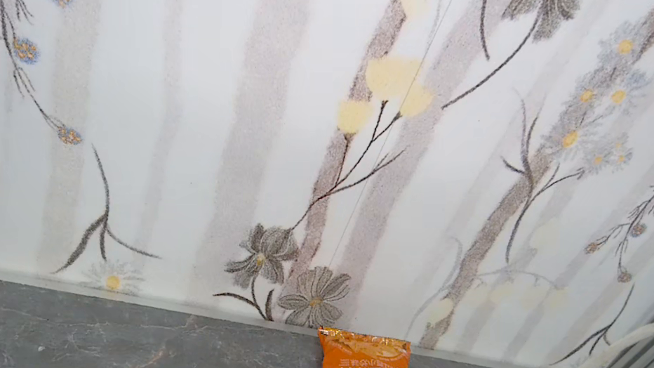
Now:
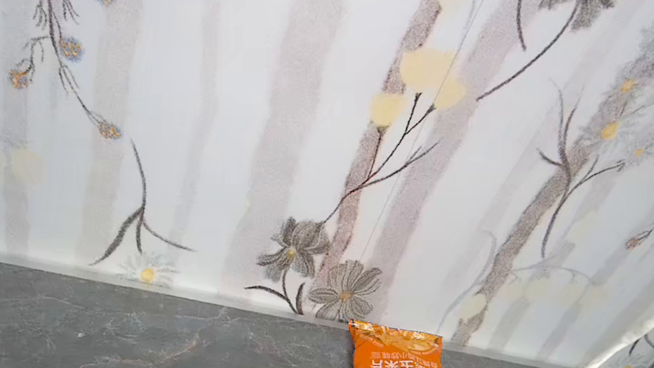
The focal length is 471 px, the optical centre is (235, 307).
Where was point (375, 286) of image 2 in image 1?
[344, 291]
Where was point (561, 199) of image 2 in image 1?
[524, 205]
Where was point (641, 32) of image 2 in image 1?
[600, 44]
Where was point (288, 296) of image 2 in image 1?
[257, 303]
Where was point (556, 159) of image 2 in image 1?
[519, 167]
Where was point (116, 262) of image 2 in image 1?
[80, 270]
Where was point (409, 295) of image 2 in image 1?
[378, 300]
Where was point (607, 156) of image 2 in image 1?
[567, 164]
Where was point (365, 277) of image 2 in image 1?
[335, 282]
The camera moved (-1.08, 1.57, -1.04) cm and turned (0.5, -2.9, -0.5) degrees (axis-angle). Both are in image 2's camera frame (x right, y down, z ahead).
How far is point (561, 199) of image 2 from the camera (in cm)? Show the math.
Match in image 1: (524, 205)
Lens distortion: small, but non-square pixels can throw off triangulation
Depth by eye ~ 62.5 cm
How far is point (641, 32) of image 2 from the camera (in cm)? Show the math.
Match in image 1: (600, 44)
Lens distortion: small, but non-square pixels can throw off triangulation
Depth by eye ~ 51.0 cm
